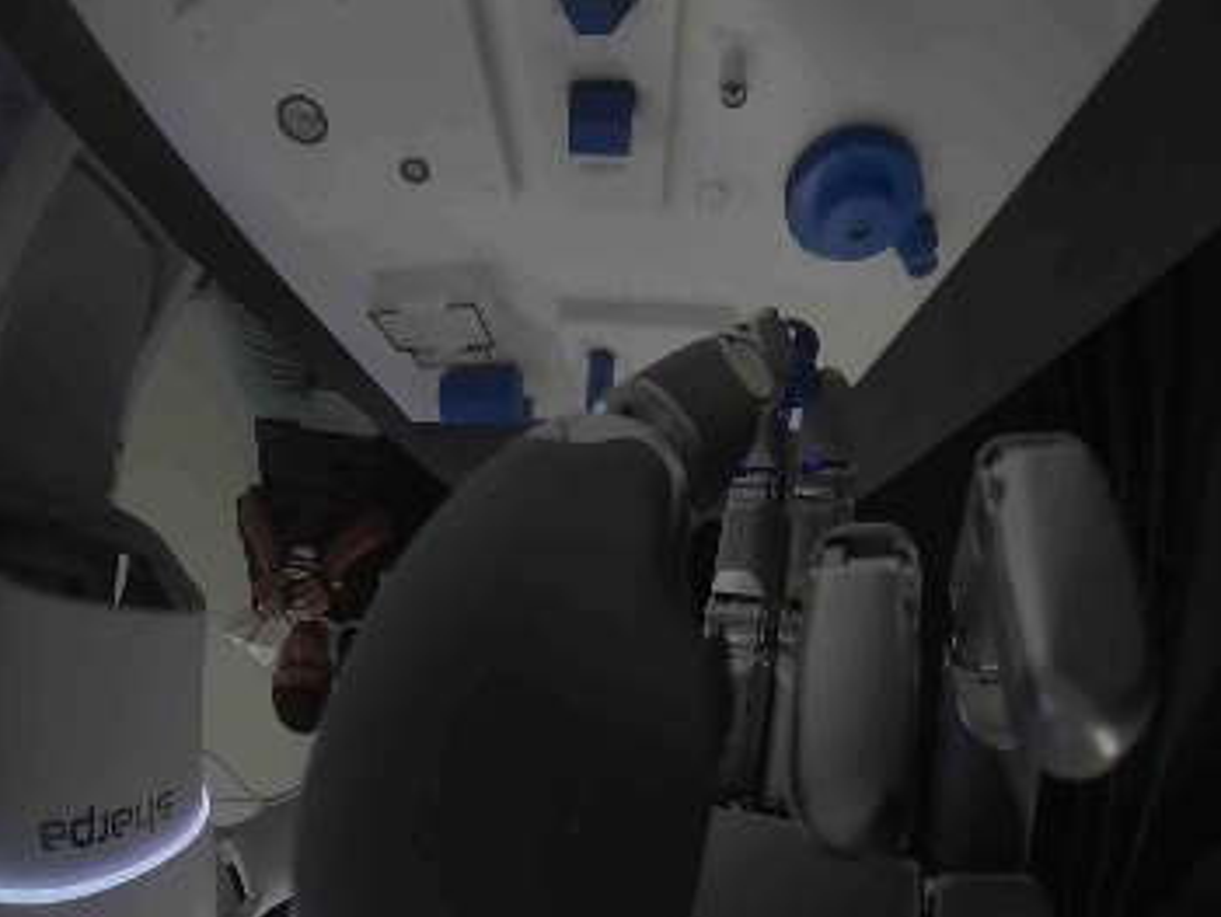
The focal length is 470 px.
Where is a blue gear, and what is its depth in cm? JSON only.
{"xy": [856, 193], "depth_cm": 16.5}
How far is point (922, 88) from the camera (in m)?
0.134
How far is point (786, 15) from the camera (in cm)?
11.9
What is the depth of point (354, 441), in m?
1.096
